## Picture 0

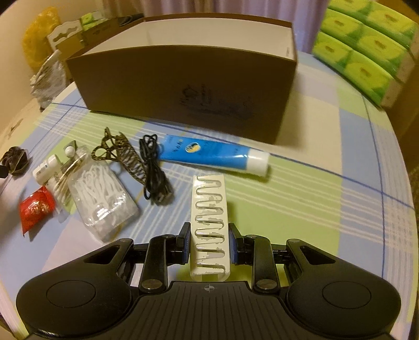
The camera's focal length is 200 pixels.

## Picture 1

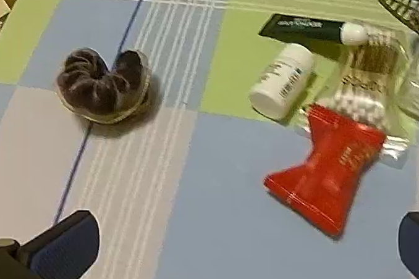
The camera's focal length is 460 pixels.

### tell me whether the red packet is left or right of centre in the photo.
right

